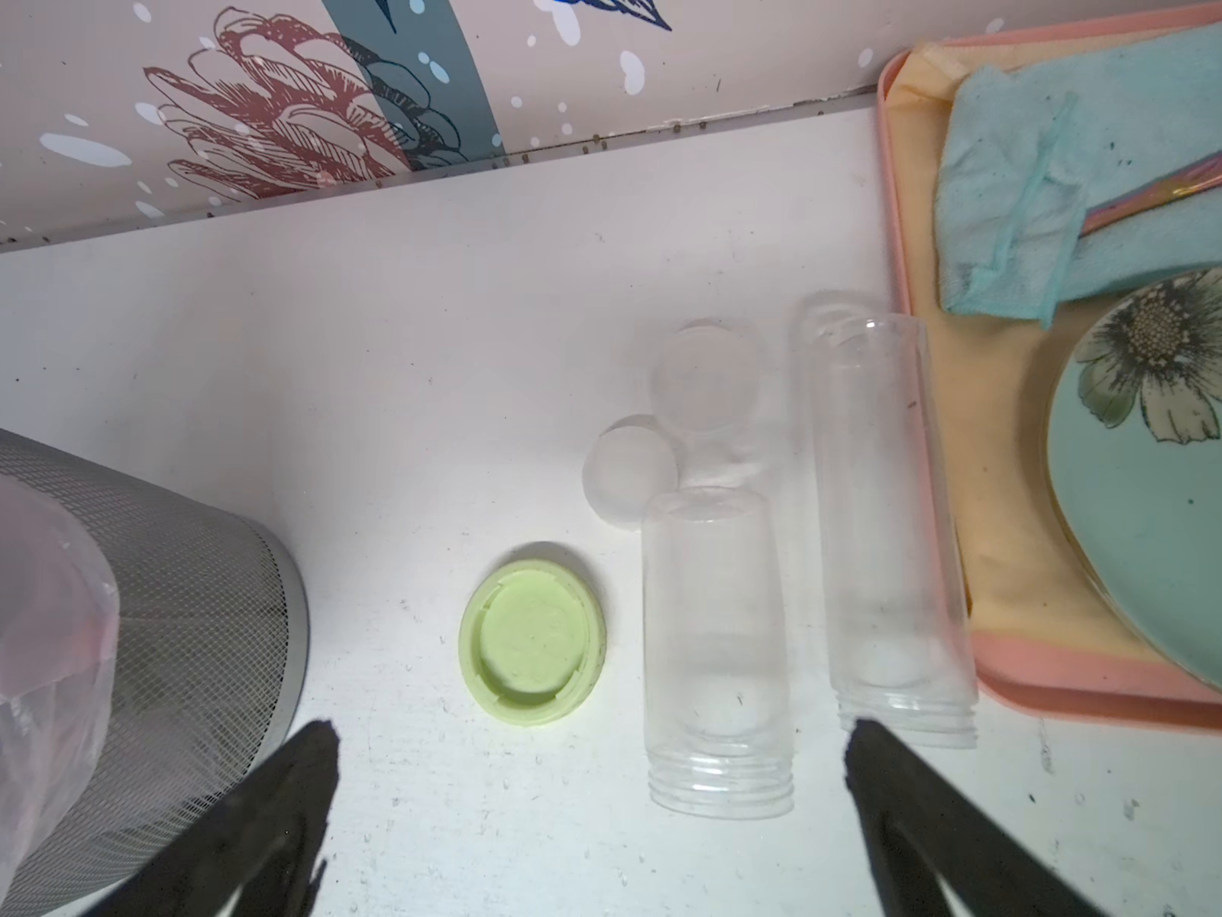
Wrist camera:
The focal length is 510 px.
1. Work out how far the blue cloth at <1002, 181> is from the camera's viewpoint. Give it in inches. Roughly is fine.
12 inches.
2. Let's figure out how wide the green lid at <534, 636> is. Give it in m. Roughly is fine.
Looks like 0.08 meters.
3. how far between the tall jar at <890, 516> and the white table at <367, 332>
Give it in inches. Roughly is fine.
The distance is about 14 inches.
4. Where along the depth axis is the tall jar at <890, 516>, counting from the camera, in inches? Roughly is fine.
That's 11 inches.
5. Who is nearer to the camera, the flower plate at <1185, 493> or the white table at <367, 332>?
The flower plate is the nearer one.
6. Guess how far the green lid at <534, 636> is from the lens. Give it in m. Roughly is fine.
Roughly 0.28 meters from the viewpoint.
